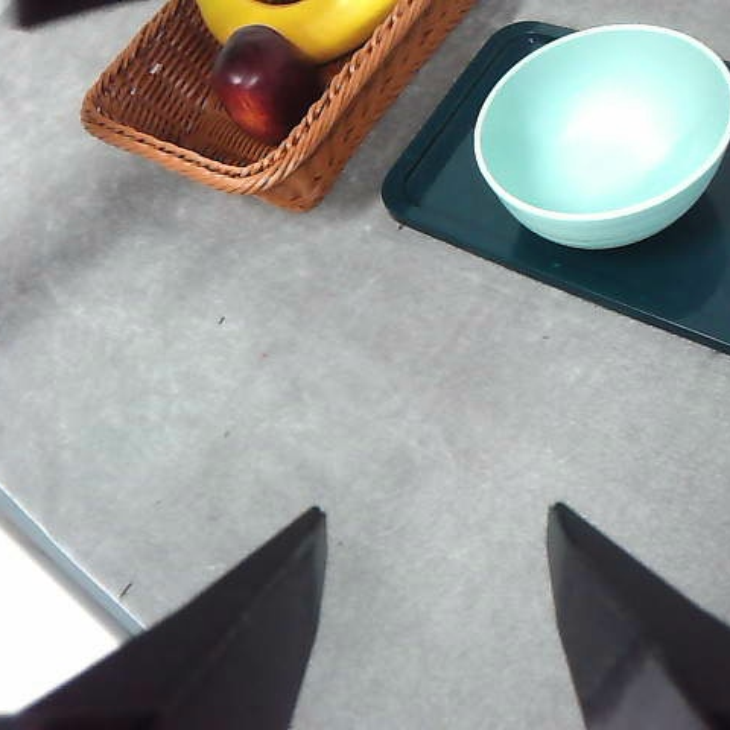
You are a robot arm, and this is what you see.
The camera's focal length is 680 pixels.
(1) Compute the x-y correction (gripper frame, no approach) needed to point the gripper at the plum seen at x=262, y=84. Roughly is fine. Tell me briefly.
Solution: Just 4 inches to the left and 3 inches up.
(2) Tell me the up/down offset of the yellow banana seen at x=301, y=23 relative to the end effector's line of sight in the wrist image. Roughly is fine. Answer in a sentence.
Solution: Shift 5 inches up to line up.
(3) Compared with the jaws, is the yellow banana seen at x=301, y=23 on the left or the right? Answer in a sentence.
Solution: It's left for the yellow banana seen at x=301, y=23.
(4) How deep is the yellow banana seen at x=301, y=23 relative to the fingertips, in the gripper's pointing direction? Roughly is fine. Tell me briefly.
Solution: Something like 15 inches.
(5) How far in front of the end effector tip, along its axis, is the plum seen at x=262, y=84? Roughly is fine. Tell me briefly.
Solution: 13 inches in the pointing direction.
